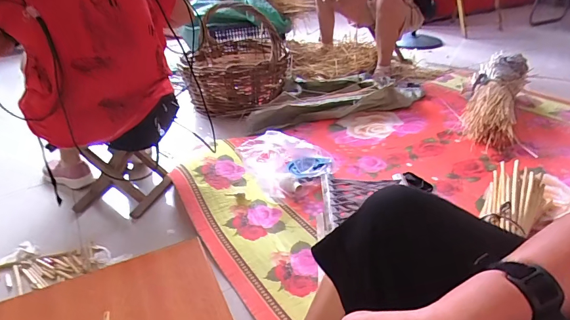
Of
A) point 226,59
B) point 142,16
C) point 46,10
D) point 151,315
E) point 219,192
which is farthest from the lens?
point 226,59

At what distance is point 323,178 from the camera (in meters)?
1.000

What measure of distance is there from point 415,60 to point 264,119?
124.8cm

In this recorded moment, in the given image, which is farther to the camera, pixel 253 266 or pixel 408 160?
pixel 408 160

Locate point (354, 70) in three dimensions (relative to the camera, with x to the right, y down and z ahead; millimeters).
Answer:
(380, -487, 2006)

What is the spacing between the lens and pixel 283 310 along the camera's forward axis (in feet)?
2.765

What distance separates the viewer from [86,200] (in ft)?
4.015

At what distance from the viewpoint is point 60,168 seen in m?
1.302

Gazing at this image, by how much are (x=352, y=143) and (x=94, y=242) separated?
969 mm

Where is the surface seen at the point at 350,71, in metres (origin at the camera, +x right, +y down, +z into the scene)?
(0.349, -0.471, 1.972)

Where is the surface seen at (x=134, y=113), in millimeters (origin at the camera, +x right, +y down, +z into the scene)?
(-408, -127, 1000)

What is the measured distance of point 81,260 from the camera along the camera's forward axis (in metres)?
1.003

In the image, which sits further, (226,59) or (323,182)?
(226,59)

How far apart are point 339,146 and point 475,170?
489mm

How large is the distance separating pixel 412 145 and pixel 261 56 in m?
0.977

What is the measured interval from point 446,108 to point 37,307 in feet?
5.597

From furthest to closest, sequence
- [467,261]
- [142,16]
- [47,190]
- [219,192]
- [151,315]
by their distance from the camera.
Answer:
[47,190] → [219,192] → [142,16] → [151,315] → [467,261]

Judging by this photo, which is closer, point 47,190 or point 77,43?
point 77,43

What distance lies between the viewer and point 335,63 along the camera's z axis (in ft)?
6.668

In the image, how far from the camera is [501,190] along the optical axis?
103.9 centimetres

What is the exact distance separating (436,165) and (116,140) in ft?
3.440

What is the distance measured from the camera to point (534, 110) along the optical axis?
5.514ft

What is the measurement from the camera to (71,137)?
968mm
